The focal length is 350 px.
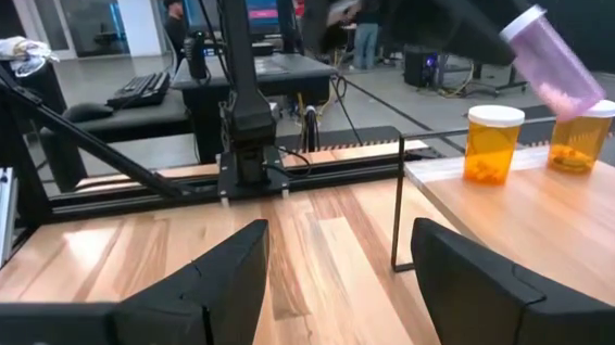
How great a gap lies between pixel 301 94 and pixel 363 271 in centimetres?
70.9

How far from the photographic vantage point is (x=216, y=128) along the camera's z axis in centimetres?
97.2

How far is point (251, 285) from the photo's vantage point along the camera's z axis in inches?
3.28

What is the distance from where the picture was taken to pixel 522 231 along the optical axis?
26.0 cm

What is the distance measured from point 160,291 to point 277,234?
1.548 ft

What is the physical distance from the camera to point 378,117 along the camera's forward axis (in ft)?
12.150

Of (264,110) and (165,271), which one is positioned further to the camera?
(264,110)

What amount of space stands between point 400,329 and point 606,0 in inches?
218.86

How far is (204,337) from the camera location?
0.189 ft

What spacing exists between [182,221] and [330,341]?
330 millimetres

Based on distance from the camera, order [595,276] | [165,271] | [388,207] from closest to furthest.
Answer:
[595,276]
[165,271]
[388,207]

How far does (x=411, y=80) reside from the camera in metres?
4.880

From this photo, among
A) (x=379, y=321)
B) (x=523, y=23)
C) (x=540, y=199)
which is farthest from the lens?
(x=379, y=321)

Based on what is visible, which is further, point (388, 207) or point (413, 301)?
point (388, 207)

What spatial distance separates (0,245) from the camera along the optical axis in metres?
0.496

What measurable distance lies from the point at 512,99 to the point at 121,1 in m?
4.946

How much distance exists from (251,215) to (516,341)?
0.537m

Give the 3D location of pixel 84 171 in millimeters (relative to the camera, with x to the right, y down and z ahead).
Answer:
(-1096, -3, 1718)

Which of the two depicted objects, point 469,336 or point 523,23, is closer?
point 469,336

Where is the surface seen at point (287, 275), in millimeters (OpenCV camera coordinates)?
(-26, 131, 447)

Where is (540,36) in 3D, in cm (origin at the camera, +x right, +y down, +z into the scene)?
(12.4, -7.2, 18.5)

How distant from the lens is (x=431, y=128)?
10.960 ft

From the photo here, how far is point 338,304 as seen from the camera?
397 millimetres
